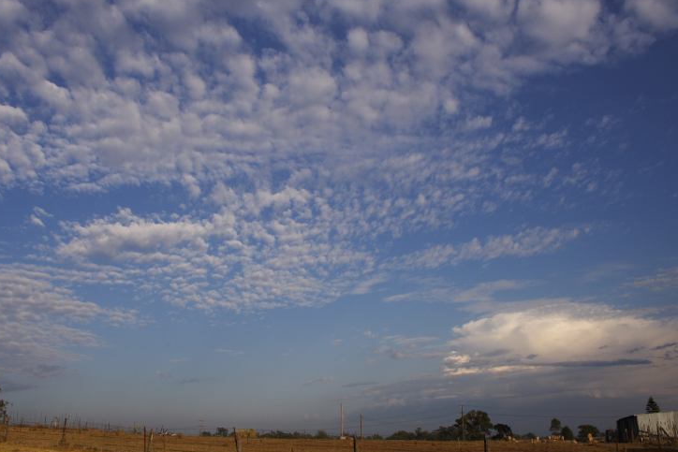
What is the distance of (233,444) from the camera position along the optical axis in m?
63.6

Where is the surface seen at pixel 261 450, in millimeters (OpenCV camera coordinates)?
(-7218, 20928, 53244)

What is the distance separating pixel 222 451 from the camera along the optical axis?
5023 centimetres

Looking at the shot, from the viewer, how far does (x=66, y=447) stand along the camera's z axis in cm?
3705

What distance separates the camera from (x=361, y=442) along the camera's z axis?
6835 centimetres

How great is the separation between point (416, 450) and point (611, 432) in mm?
38053

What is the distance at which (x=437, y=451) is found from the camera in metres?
52.2

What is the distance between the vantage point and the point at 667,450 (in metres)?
47.3

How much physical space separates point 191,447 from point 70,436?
1760cm

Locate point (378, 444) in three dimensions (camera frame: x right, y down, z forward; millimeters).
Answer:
(4382, 24552, 65090)

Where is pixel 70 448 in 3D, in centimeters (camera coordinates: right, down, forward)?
(-1753, 1460, 3674)

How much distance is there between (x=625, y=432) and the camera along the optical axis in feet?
231

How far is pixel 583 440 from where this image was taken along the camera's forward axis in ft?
259

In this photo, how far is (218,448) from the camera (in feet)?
180
